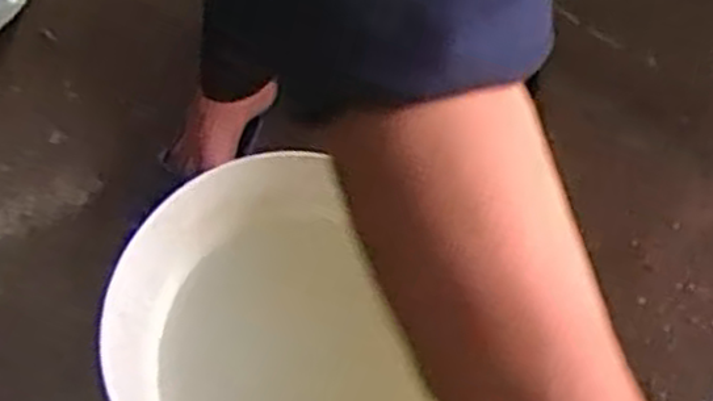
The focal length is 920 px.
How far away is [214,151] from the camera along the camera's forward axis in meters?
1.072

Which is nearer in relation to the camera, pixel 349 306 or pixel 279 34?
pixel 349 306

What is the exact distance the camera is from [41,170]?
1162 millimetres

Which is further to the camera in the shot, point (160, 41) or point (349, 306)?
point (160, 41)

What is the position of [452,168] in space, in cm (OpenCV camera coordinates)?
(3.1, -1.0, 29.5)

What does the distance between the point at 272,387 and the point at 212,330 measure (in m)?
0.089

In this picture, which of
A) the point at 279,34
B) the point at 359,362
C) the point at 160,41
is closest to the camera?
the point at 359,362

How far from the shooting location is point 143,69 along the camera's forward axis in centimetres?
126.8

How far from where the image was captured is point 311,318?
99.2 cm

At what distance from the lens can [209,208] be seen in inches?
35.75

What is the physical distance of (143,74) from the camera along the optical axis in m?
1.261

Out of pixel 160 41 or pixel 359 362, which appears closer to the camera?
pixel 359 362

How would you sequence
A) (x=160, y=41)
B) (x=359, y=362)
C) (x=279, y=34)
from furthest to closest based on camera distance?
1. (x=160, y=41)
2. (x=279, y=34)
3. (x=359, y=362)

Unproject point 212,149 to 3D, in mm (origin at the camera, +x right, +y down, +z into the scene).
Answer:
(-166, -60, 1071)

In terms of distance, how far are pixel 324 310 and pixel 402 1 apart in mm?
739

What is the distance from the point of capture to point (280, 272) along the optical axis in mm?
978

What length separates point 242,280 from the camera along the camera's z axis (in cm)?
96.2

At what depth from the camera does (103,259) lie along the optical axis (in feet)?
3.859

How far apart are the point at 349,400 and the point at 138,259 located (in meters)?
0.294

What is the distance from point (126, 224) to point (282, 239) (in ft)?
1.094

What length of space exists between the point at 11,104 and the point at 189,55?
252 mm

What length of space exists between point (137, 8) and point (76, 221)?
0.343 metres

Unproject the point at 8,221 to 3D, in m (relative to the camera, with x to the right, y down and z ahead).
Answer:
(-0.414, 0.024, 1.130)
